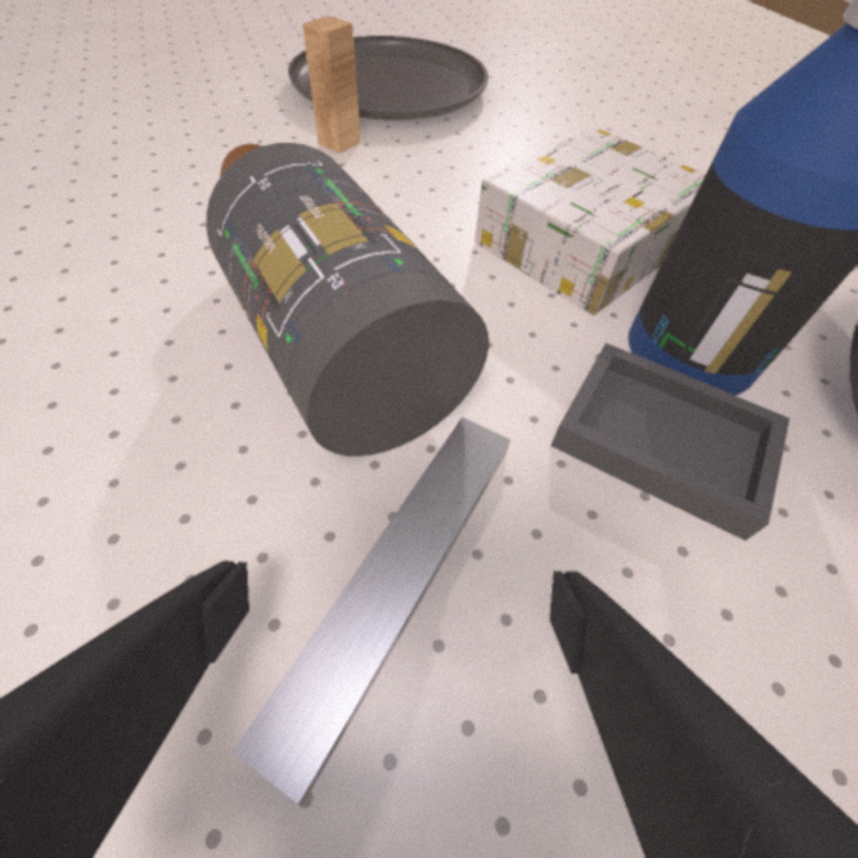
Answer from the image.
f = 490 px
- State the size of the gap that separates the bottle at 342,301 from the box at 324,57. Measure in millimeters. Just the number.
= 92
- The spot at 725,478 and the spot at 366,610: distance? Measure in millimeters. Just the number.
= 136
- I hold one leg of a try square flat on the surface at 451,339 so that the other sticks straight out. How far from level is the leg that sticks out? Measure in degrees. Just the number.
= 0
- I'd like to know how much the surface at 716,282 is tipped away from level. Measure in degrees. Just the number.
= 90
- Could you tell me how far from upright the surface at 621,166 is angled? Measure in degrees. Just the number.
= 90
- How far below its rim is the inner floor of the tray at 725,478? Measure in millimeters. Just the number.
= 8
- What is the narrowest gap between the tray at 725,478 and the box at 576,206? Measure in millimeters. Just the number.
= 32
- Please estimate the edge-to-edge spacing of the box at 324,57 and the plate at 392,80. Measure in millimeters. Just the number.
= 14
